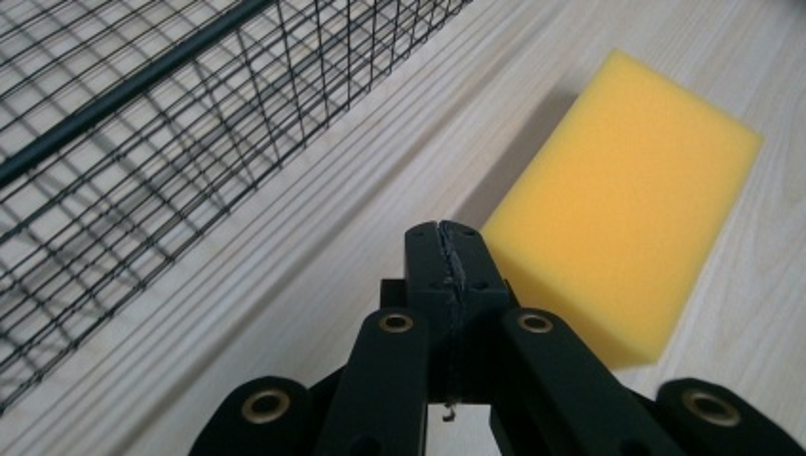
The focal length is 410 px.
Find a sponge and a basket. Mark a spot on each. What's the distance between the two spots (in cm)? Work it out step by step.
Sponge: at (616, 200), depth ≈ 14.7 cm
Basket: at (143, 143), depth ≈ 16.7 cm
Offset in the image plane ≈ 18.4 cm
Depth offset = 16.7 − 14.7 = 2.0 cm
Total distance = √(offset in the image plane² + depth offset²) = √(18.4² + 2.0²) = 18.5 cm
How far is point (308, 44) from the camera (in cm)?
19.2
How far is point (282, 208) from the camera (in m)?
0.16
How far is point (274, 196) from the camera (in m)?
0.17
